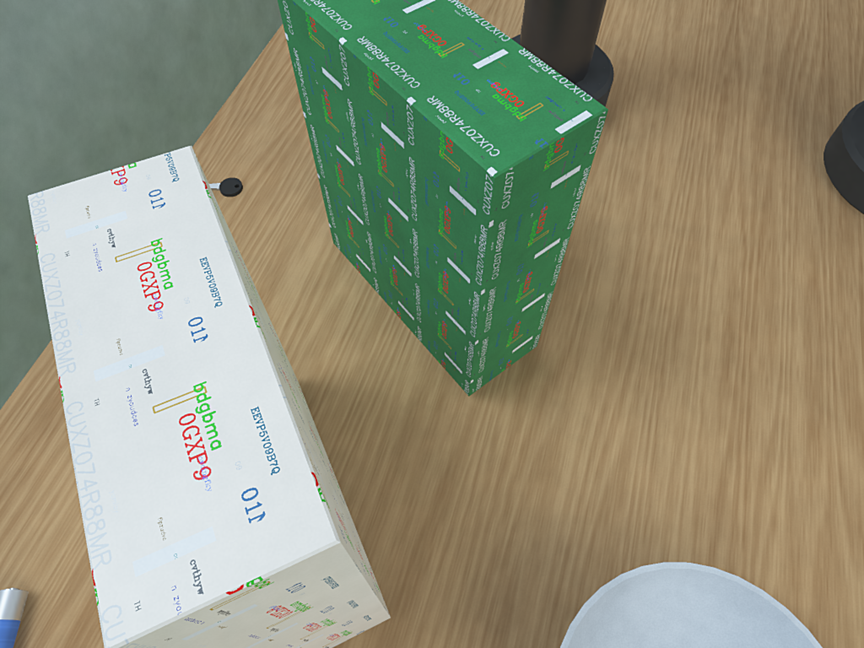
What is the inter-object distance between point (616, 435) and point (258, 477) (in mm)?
279

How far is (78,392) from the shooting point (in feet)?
0.582

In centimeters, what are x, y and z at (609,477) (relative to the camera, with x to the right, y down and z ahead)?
(11.0, 9.5, 37.4)

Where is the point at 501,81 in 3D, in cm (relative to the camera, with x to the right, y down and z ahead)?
(2.9, -10.2, 25.5)

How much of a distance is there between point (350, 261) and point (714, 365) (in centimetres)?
26.8

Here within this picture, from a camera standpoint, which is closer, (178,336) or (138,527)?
(138,527)

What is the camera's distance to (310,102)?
1.119ft

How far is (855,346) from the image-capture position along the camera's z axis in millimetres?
420

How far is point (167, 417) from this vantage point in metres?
0.173

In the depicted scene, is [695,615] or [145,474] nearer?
[145,474]

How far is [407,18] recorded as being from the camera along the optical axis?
0.278 meters

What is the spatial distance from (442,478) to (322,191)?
0.682ft

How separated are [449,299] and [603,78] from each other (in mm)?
298

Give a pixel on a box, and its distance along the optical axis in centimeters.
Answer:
(444, 168), 25.6 centimeters

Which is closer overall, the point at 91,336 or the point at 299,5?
the point at 91,336

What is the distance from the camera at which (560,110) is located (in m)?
0.246

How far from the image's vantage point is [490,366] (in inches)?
15.19

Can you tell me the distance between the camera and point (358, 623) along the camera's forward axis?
0.296 metres
